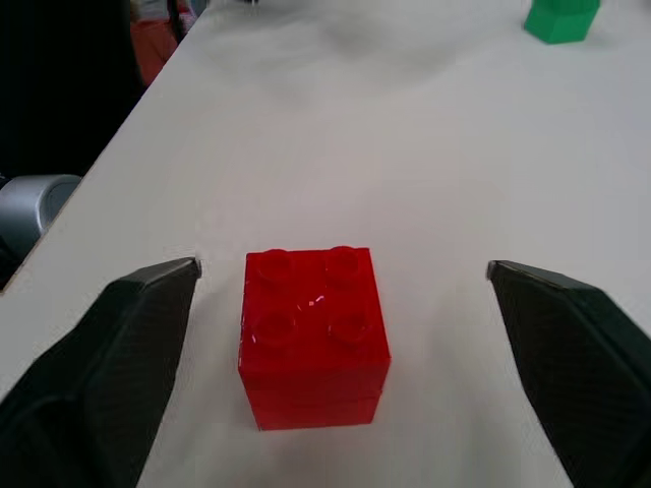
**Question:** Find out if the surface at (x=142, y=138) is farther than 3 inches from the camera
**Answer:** yes

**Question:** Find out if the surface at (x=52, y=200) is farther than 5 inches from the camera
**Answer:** yes

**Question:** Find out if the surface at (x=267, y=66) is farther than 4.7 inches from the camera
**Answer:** yes

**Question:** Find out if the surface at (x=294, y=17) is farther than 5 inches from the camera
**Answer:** yes

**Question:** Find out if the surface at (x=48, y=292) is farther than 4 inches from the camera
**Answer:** yes

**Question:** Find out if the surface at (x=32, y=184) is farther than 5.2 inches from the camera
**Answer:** yes

